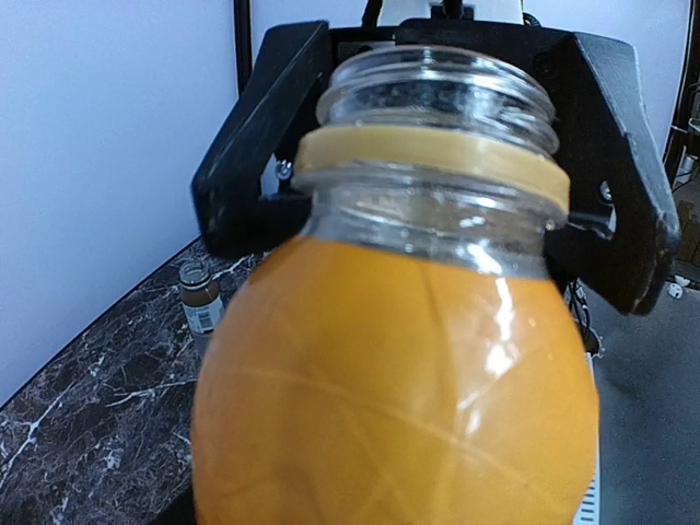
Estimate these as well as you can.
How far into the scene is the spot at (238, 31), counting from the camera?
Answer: 78.9 centimetres
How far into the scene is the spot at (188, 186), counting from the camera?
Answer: 79.8 centimetres
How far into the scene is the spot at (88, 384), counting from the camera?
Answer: 46.8 centimetres
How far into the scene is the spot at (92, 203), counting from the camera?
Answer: 56.5 centimetres
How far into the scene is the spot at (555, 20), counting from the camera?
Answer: 57.9 centimetres
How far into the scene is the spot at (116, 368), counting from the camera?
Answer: 50.2 centimetres
